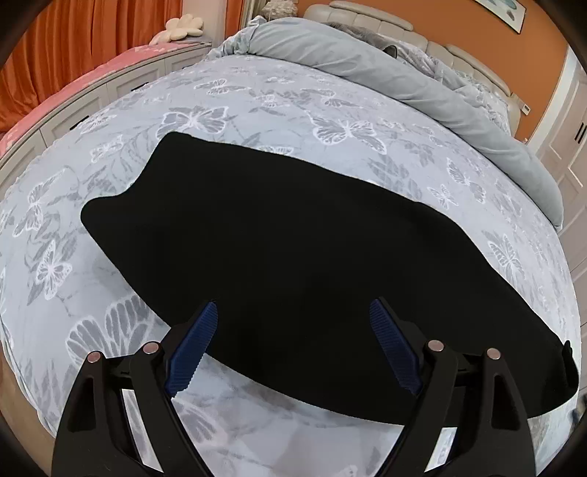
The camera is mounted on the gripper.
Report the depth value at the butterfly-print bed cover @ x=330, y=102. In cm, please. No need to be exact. 44 cm
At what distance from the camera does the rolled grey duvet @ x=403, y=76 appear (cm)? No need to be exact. 58 cm
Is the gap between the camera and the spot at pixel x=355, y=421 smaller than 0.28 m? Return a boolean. True
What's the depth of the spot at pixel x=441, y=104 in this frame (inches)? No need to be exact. 22 in
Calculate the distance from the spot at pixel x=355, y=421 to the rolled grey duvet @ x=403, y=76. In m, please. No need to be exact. 0.92 m
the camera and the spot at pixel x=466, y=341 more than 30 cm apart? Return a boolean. False
